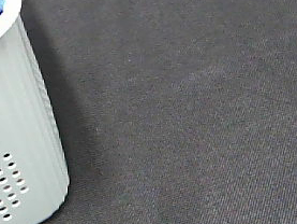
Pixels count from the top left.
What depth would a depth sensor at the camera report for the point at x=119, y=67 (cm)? around 55.5 centimetres
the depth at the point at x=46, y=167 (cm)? around 39.6 centimetres
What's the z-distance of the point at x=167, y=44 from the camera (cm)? around 57.0 centimetres
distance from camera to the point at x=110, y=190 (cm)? around 44.7 centimetres
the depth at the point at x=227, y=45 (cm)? around 55.6 centimetres
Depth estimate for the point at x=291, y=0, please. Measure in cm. around 59.3 centimetres
